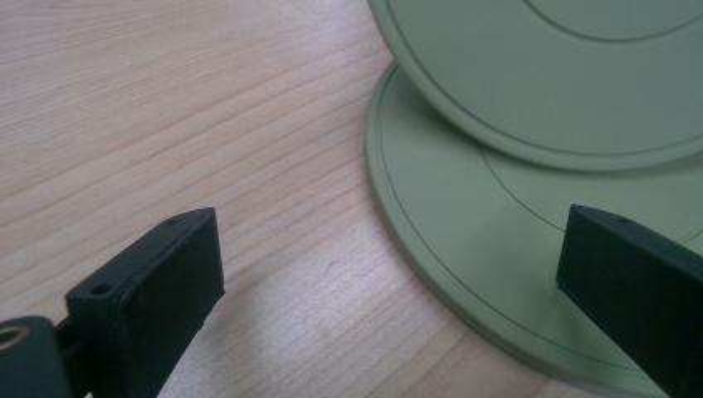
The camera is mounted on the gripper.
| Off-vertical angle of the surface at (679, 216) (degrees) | 83 |
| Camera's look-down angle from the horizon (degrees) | 60 |
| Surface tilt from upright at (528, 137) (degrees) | 37 |
